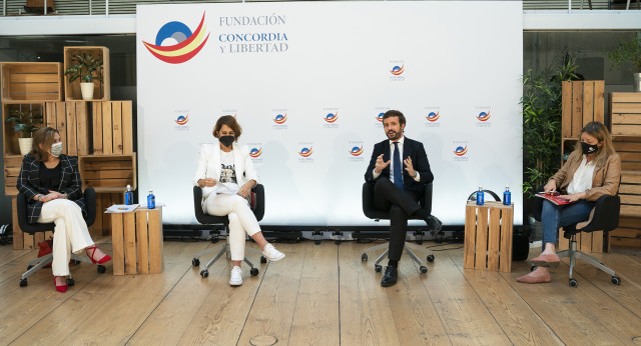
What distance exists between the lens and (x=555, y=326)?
3.33 m

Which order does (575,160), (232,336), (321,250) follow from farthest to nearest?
(321,250) → (575,160) → (232,336)

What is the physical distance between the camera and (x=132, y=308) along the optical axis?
3.70 meters

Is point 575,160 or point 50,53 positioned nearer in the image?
point 575,160

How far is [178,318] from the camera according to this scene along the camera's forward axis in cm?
350

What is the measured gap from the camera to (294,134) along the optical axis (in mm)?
5879

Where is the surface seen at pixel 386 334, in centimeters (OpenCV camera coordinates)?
(36, 90, 321)

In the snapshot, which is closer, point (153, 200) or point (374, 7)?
point (153, 200)

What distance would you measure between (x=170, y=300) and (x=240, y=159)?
1.41m

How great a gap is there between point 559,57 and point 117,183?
4789 millimetres

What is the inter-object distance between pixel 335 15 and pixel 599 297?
3532 mm

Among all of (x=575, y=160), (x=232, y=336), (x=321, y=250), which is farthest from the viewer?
(x=321, y=250)

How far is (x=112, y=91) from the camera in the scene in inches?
245

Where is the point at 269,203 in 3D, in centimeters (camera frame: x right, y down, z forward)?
(-52, 32, 596)

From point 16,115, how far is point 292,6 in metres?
2.99

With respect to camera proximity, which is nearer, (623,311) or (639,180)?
(623,311)

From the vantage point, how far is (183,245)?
572 centimetres

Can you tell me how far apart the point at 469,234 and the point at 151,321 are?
2588 millimetres

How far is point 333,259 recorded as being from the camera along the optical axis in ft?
16.7

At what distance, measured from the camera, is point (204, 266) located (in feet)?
15.7

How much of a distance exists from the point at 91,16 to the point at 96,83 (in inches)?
29.8

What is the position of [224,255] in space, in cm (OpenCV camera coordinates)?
(-86, 75, 522)

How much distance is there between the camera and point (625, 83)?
6043mm
